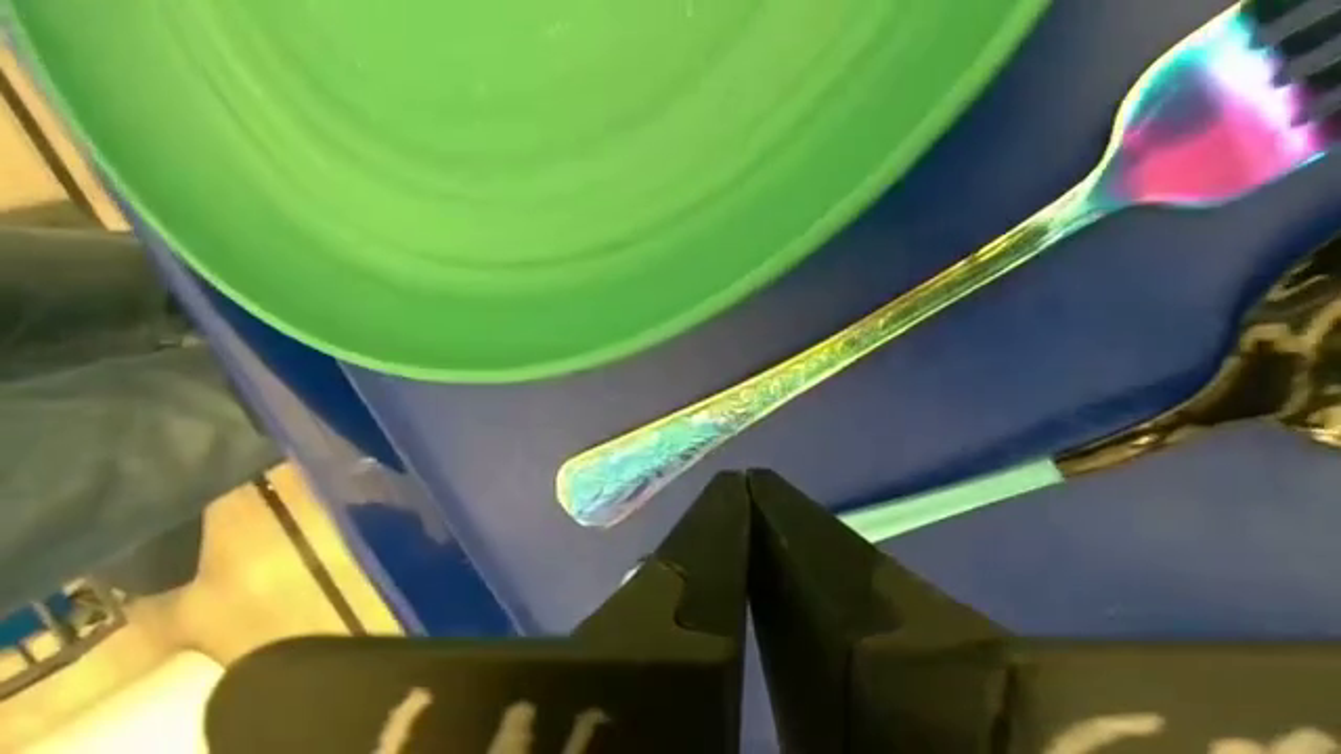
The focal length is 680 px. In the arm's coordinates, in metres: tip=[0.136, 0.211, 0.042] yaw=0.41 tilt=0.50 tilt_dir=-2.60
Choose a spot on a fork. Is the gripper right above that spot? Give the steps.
Fork: at (878, 336)
Where the gripper would land: (828, 387)
Offset right in the image ~ 0.009 m
Offset up in the image ~ 0.013 m
Image right, in the arm's axes = (cos(yaw), sin(yaw)) = (cos(0.41), sin(0.41)) = (0.917, 0.399)
Image up, in the arm's axes = (-sin(yaw), cos(yaw)) = (-0.399, 0.917)
Move = offset right * image right + offset up * image up = 0.009 * (0.917, 0.399) + 0.013 * (-0.399, 0.917) = (0.003, 0.016) m
Goal = tip + move = (0.136, 0.211) + (0.003, 0.016) = (0.139, 0.227) m
Distance to move = sqrt(0.003**2 + 0.016**2) = 0.016 m
Lined up (within 0.02 m)? 0.016 < 0.02, so yes
